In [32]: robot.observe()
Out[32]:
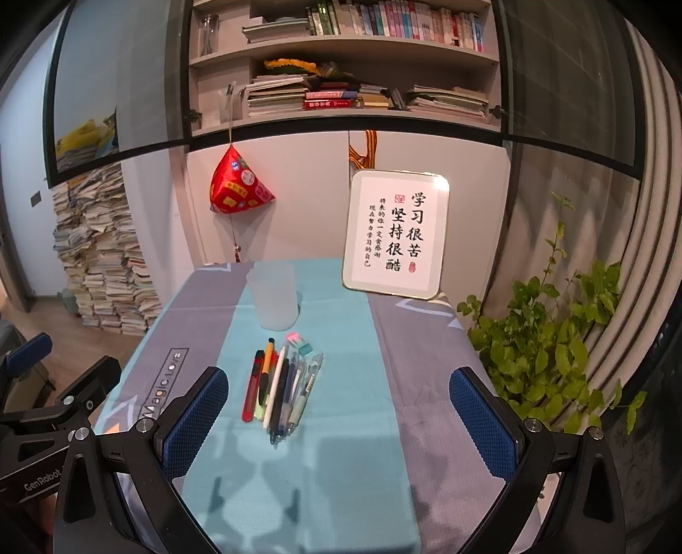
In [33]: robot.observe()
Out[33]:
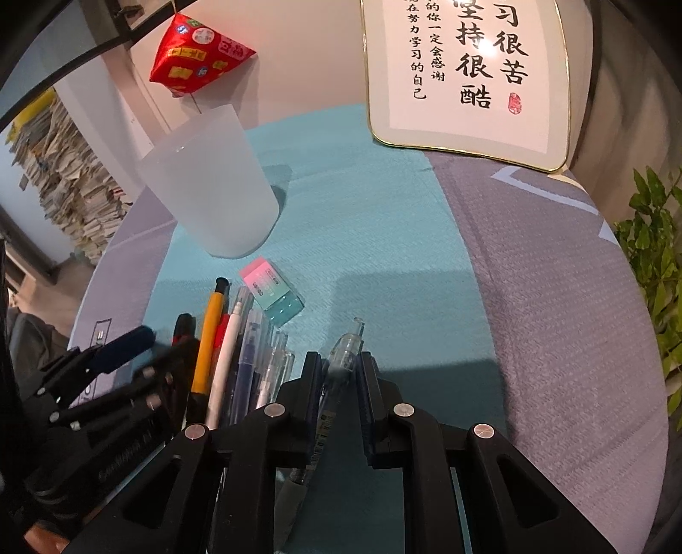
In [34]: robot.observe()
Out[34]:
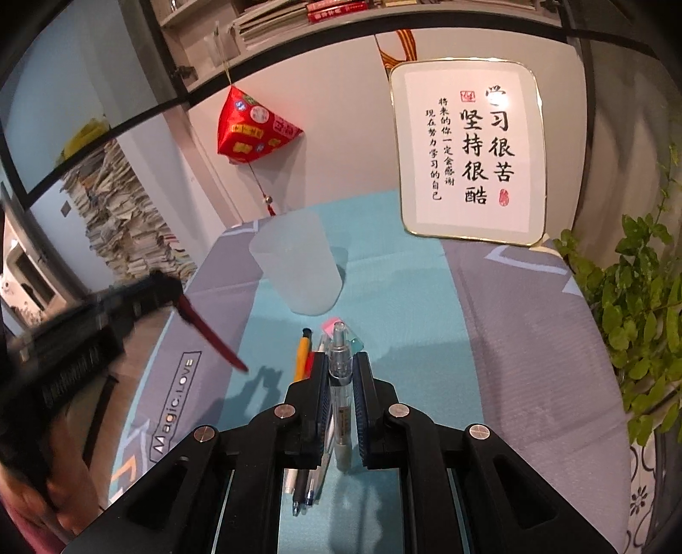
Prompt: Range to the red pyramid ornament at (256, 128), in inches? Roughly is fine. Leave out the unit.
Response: 19

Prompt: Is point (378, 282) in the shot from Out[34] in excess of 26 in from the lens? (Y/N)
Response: N

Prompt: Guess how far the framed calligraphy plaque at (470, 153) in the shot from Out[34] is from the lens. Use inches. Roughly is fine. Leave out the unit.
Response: 10

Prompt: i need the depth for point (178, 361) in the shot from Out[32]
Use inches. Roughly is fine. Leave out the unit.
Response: 14

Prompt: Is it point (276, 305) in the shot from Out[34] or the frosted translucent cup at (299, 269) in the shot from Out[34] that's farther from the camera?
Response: point (276, 305) in the shot from Out[34]

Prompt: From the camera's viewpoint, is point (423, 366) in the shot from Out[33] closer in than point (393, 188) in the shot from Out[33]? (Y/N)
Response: Y

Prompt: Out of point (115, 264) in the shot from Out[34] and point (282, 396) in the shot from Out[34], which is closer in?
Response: point (282, 396) in the shot from Out[34]

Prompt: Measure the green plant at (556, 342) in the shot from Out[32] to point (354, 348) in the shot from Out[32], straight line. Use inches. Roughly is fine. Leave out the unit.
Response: 21

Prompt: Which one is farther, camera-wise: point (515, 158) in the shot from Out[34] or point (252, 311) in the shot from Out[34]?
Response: point (252, 311) in the shot from Out[34]

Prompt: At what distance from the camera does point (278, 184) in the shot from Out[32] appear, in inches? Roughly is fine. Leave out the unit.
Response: 29

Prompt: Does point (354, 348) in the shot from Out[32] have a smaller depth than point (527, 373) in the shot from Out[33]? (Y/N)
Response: N

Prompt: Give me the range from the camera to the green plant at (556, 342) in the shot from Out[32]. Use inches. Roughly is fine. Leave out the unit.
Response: 19

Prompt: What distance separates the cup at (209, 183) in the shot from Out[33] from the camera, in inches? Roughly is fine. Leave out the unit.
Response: 5

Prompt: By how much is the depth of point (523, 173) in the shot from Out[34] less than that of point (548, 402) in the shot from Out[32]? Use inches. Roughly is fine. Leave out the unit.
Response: 8

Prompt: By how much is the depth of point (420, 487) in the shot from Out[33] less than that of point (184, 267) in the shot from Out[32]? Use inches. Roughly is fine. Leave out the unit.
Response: 30

